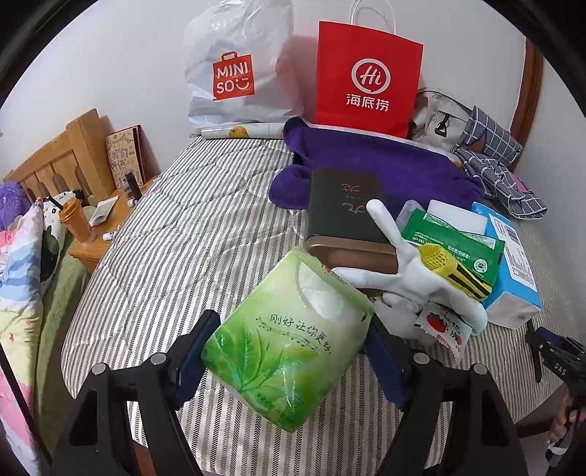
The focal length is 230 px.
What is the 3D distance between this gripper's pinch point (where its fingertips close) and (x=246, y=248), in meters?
0.129

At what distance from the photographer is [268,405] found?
7.0 cm

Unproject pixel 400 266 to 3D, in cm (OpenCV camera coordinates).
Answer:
(8.6, 0.9, 15.9)

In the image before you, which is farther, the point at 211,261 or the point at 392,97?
the point at 392,97

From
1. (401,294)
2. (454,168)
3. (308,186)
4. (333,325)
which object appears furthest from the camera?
(454,168)

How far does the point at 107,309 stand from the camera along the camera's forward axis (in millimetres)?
182

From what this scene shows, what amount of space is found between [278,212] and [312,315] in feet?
0.691

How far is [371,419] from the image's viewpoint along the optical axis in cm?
13.6

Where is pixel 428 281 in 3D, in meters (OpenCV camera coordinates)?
(0.108, 0.021, 0.150)

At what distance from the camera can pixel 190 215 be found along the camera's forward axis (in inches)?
10.91

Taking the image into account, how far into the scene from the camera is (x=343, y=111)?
16.53 inches

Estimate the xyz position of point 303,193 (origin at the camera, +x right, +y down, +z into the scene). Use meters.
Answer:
(0.017, -0.074, 0.266)

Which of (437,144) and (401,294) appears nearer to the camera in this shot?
(401,294)

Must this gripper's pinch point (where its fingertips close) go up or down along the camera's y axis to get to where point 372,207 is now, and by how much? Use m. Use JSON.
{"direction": "up", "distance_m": 0.068}

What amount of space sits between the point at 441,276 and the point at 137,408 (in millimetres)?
275

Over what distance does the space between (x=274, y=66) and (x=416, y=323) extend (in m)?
0.455

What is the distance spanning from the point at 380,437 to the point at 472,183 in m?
0.432

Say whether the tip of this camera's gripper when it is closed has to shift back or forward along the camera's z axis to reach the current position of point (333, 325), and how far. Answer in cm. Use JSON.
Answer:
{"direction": "back", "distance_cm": 4.5}

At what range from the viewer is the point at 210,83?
13.46 inches

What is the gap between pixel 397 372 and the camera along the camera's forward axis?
64mm

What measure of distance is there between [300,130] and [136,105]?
1.888 feet

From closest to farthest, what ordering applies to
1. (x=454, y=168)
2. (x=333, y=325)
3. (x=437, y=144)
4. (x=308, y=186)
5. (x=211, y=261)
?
(x=333, y=325) → (x=211, y=261) → (x=308, y=186) → (x=454, y=168) → (x=437, y=144)

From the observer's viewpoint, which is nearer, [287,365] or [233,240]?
[287,365]

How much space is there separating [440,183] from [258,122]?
0.387 metres

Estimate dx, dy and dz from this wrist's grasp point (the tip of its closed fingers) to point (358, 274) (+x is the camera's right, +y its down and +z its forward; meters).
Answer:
(0.053, -0.020, 0.037)

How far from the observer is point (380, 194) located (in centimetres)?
21.1

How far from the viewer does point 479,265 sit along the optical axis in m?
0.170
